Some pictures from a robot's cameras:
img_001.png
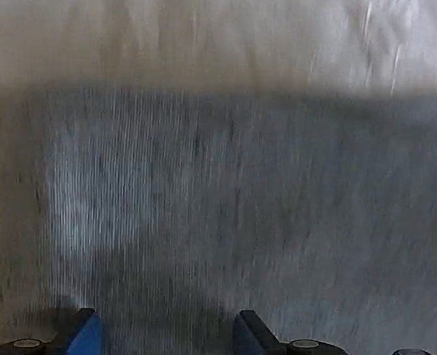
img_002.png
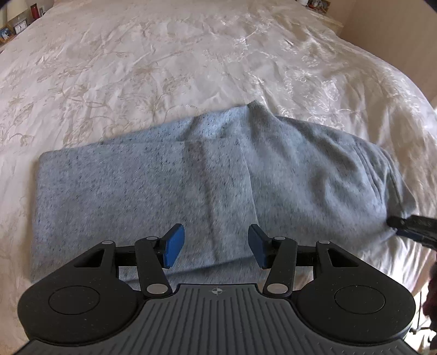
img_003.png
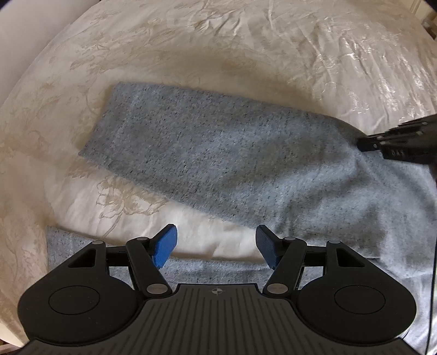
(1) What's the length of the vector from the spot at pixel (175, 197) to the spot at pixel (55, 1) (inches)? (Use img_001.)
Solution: The distance is about 4.5 inches.
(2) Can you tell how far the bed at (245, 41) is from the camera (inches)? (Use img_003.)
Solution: Roughly 10.4 inches from the viewpoint.
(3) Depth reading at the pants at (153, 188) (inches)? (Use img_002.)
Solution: Depth: 8.0 inches.
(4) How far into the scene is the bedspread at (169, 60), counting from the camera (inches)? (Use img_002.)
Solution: Roughly 13.1 inches.
